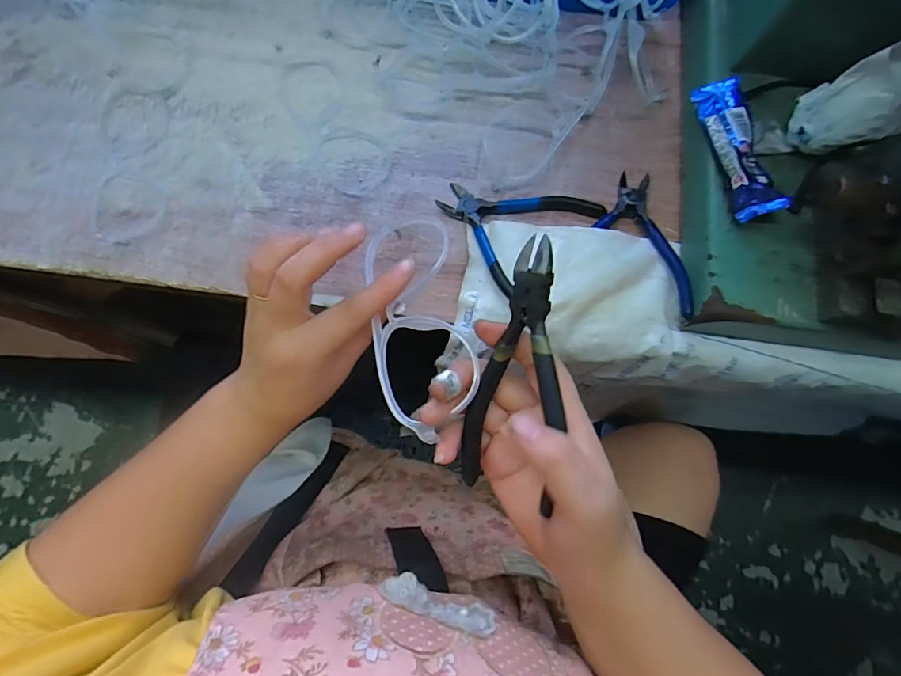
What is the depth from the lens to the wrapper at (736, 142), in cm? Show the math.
Opposite edges: (715, 81), (764, 216)
Physical span across the line of sight ≈ 10.1 cm
Apparent span = √((764 − 715)² + (216 − 81)²) = 144 px
Focal length ≈ 470 px
Depth = focal length × physical span ÷ apparent span = 470 × 10.1 ÷ 144 = 33.0 cm
